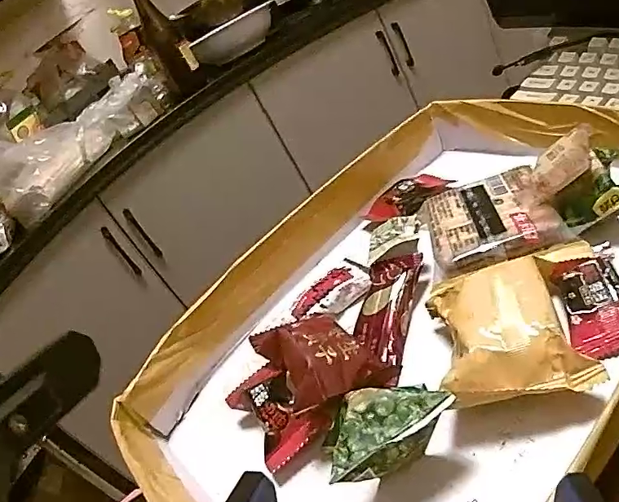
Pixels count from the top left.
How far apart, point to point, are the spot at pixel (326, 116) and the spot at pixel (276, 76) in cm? 15.8
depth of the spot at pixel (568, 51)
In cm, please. 35.7
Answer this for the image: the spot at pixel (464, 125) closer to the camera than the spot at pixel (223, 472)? no
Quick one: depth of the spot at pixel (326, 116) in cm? 112.7
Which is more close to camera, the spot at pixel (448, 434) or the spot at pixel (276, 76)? spot at pixel (448, 434)
